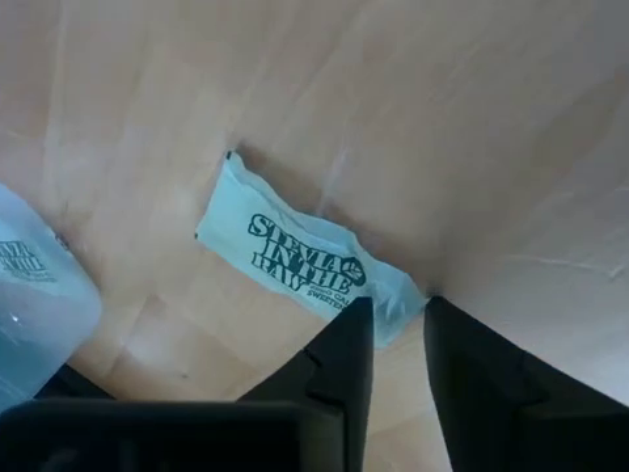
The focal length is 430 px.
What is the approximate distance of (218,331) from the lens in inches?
6.05

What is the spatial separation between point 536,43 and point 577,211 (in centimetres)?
3.3

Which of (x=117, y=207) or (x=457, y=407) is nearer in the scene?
(x=457, y=407)

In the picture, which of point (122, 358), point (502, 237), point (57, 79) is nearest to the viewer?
point (502, 237)

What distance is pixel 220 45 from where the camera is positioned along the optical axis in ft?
0.302

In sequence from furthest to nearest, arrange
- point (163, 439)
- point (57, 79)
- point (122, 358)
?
point (122, 358)
point (57, 79)
point (163, 439)

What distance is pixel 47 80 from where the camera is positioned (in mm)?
118

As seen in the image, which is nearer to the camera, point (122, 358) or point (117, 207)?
point (117, 207)

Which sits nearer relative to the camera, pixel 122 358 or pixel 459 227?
pixel 459 227

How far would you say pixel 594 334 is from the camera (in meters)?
0.093

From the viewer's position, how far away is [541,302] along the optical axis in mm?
94

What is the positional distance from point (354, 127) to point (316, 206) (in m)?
0.023

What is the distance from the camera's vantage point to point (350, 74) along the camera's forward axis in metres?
0.084

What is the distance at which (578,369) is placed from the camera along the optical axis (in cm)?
10.0

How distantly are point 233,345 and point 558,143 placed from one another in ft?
0.405

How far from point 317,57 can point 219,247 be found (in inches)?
2.31

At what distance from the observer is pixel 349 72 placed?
84 mm

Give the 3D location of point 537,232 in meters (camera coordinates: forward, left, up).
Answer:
(0.086, -0.047, 0.001)

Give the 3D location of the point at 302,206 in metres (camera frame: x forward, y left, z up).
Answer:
(0.107, 0.003, 0.007)

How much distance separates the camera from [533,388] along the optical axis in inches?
2.28

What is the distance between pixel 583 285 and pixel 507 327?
0.022m

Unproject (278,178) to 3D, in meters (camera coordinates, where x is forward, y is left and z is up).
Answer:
(0.105, 0.009, 0.014)

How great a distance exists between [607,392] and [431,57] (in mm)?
93
